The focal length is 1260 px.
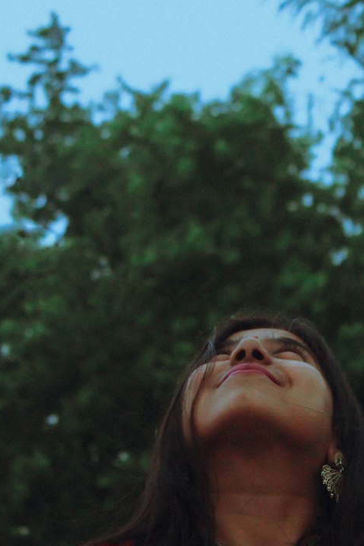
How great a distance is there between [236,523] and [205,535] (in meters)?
0.06

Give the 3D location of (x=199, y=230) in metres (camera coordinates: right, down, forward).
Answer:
(0.11, -0.28, 8.34)

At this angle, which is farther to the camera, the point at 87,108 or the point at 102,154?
the point at 87,108

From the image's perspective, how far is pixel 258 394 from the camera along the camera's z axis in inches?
86.0

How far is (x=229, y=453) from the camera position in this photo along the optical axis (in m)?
2.21

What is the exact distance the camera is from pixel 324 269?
8.69 meters

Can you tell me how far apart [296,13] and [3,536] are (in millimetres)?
4291

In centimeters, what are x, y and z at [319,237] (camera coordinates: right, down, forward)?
(99, -25, 902)

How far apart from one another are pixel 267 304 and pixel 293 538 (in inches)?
247

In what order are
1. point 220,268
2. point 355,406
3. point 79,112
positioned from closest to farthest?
point 355,406
point 220,268
point 79,112

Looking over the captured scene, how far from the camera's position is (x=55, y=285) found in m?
8.98

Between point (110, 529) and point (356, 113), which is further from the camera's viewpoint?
point (356, 113)

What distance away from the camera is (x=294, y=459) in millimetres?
2221

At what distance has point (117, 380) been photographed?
892cm

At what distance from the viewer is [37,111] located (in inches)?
446

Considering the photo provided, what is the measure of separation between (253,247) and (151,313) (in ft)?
2.85

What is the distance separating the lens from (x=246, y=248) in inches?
348

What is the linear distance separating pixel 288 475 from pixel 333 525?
0.39ft

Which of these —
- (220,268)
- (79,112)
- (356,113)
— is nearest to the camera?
(356,113)

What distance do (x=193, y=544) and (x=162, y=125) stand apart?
6.76m

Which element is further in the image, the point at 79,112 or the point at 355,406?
the point at 79,112

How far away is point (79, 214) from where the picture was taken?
34.6 feet

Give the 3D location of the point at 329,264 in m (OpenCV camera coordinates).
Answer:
(1.02, -0.06, 8.72)
